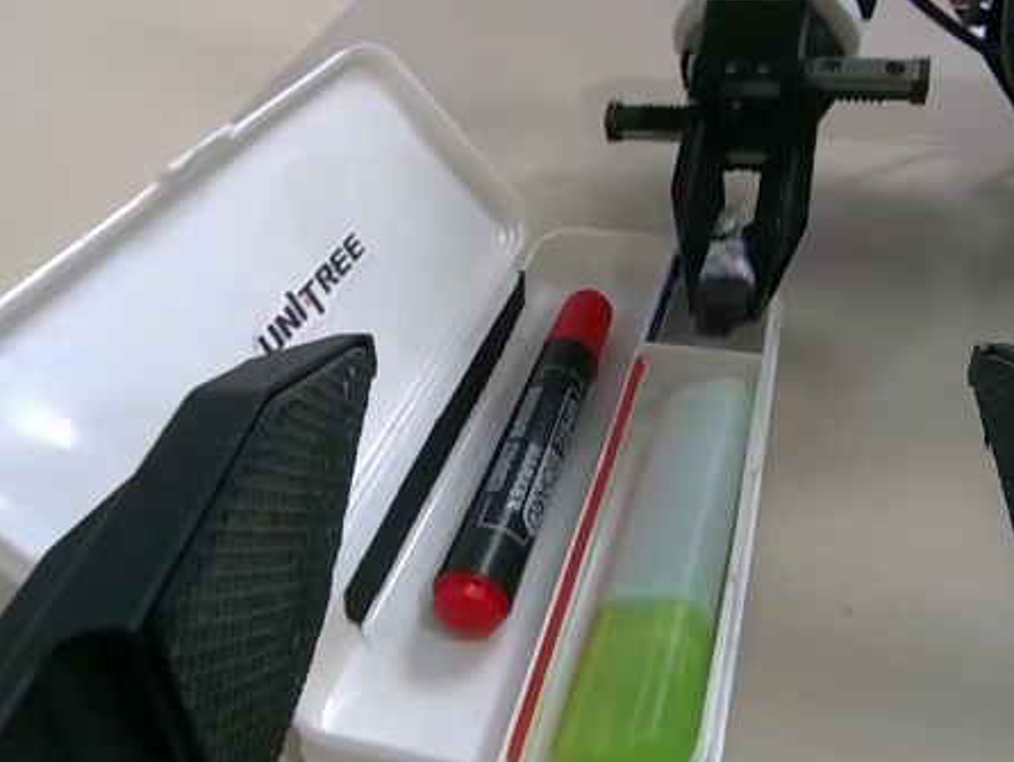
If paint floods the photo upward from the bottom, does the red marker @ (476, 581) stay clear of it longer than the green marker @ (628, 729)?

yes

Reading the picture upward from its lower edge, which comes last, the red marker @ (476, 581) or the green marker @ (628, 729)?

the red marker

